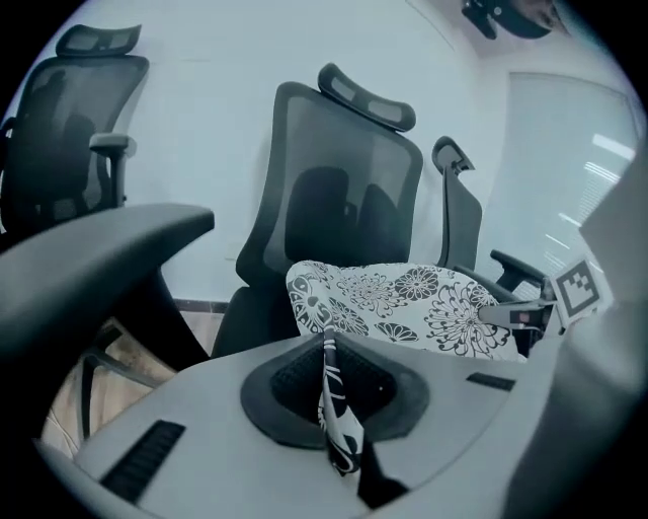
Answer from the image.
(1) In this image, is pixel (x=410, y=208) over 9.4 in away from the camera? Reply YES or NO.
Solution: YES.
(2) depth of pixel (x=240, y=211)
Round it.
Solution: It's about 0.52 m away.
